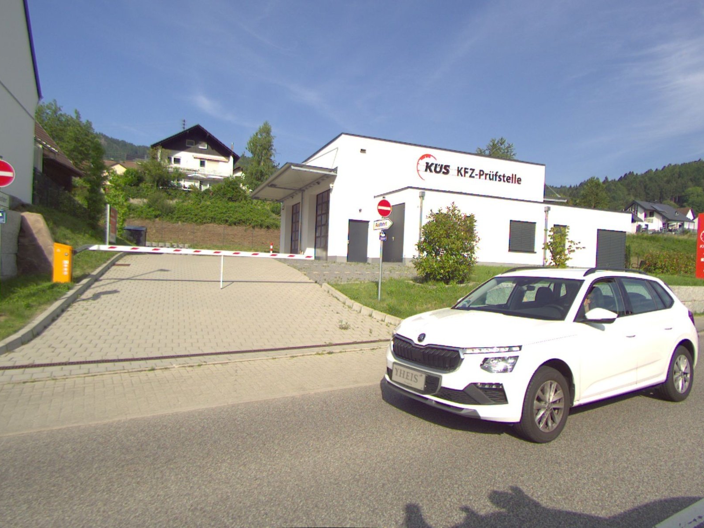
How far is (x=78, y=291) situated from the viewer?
30.8ft

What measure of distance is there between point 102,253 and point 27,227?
8.57ft

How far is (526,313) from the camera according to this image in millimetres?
4644

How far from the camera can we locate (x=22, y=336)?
6.30 metres

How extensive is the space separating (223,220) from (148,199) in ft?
27.7

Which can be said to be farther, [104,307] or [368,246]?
[368,246]

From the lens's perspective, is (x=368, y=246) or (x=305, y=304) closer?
(x=305, y=304)

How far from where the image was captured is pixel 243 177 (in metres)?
55.1

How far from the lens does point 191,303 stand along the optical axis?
929 cm

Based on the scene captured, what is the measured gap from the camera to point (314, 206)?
27177mm

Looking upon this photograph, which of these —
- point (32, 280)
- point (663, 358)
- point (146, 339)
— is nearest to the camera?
point (663, 358)

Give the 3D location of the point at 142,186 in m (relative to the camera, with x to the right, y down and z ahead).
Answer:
(-24.20, -8.58, 48.93)

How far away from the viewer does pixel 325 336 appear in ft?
26.5

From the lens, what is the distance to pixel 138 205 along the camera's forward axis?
47.3 m

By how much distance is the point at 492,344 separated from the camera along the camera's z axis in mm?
4312

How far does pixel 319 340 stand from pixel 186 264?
834 centimetres

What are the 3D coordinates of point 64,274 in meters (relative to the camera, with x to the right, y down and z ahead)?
(-6.69, 0.23, 9.77)

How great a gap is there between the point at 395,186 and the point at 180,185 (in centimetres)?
4150

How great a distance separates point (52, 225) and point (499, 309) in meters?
13.8

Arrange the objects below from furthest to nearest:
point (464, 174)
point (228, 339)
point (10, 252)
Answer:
point (464, 174) → point (10, 252) → point (228, 339)

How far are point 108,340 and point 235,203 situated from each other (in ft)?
159

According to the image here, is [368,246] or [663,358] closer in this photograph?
[663,358]

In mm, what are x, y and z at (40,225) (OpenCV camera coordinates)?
(-8176, -985, 10979)
